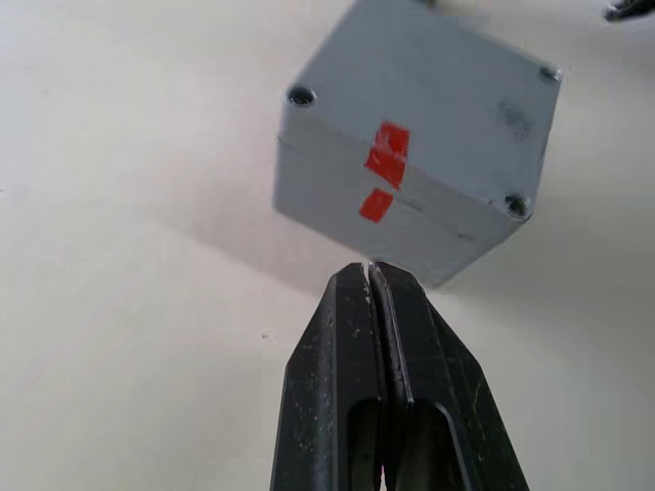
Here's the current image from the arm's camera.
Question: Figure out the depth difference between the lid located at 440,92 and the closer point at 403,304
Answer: 5.2 centimeters

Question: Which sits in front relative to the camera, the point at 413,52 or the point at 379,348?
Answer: The point at 379,348

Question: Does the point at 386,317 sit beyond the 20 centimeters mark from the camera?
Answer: No

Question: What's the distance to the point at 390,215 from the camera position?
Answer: 13.0 centimeters

